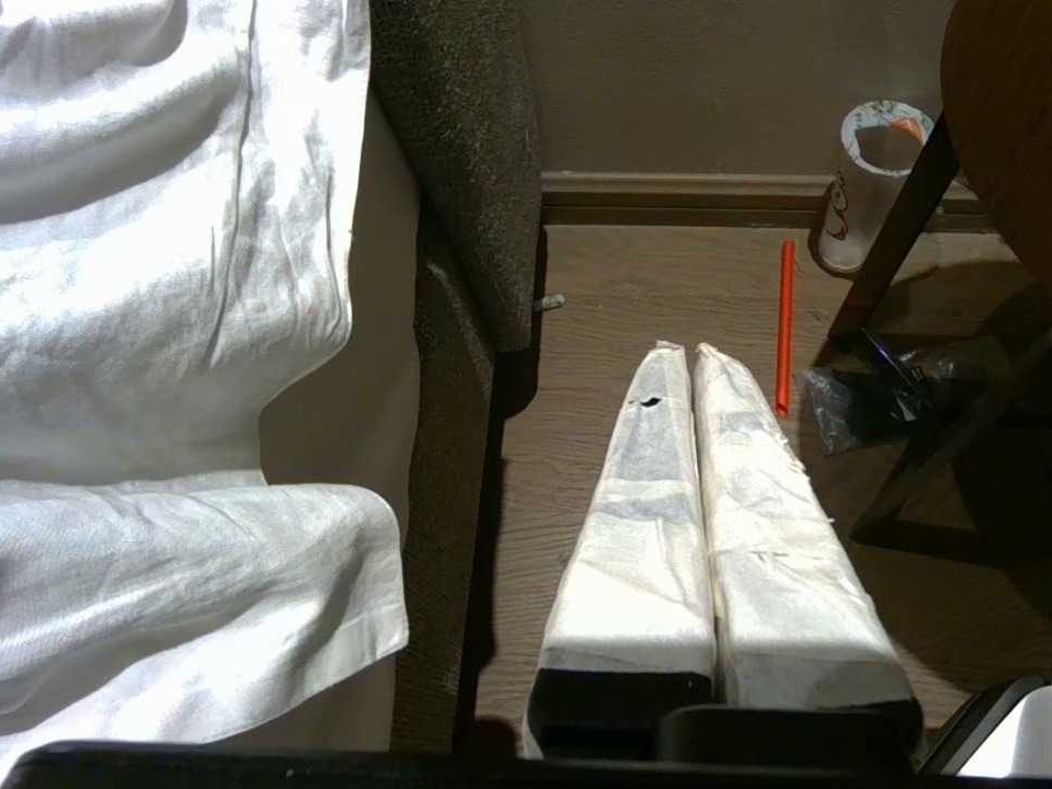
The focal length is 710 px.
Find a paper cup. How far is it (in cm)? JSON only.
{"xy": [868, 187], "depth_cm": 70.9}
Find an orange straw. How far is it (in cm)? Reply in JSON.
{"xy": [785, 322], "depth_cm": 82.7}
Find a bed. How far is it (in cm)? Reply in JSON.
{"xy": [138, 328], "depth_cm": 16.9}
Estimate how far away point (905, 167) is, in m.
0.709
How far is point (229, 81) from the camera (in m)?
0.217
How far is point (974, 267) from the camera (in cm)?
84.6
